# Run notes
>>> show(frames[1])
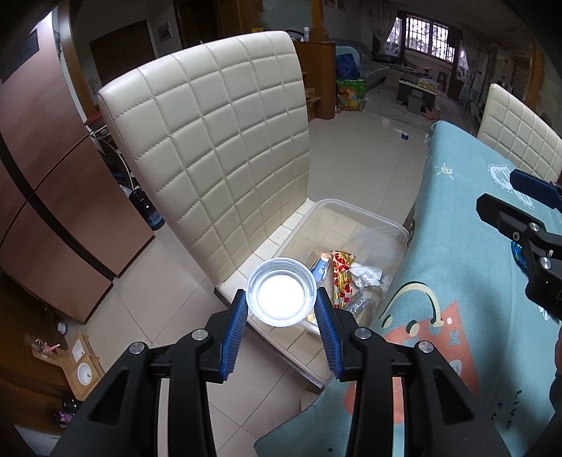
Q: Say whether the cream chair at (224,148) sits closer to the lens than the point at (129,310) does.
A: Yes
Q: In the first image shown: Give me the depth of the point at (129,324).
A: 91.4 centimetres
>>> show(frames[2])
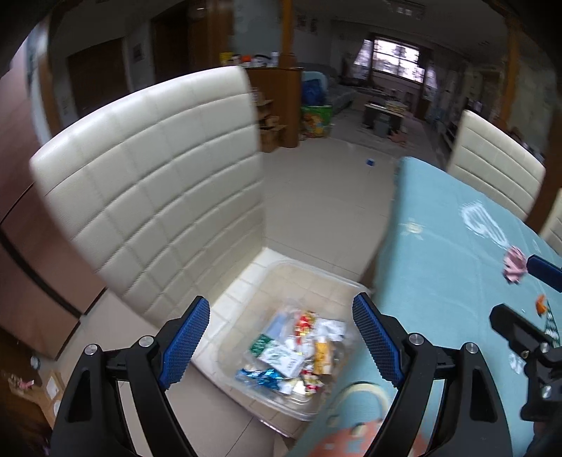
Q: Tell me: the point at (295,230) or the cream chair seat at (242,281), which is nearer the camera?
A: The cream chair seat at (242,281)
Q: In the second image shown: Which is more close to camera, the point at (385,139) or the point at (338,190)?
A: The point at (338,190)
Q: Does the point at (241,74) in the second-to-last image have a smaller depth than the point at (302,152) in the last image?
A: Yes
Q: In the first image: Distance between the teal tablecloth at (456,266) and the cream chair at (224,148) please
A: 38.8 centimetres
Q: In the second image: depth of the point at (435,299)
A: 21.4 centimetres
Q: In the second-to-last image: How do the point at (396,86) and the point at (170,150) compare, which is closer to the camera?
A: The point at (170,150)
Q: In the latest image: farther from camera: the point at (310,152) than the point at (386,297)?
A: Yes
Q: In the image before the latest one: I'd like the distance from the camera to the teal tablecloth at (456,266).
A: 18.2 centimetres
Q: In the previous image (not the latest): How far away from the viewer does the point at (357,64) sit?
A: 187.3 centimetres
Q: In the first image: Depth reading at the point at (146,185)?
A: 26.1 centimetres
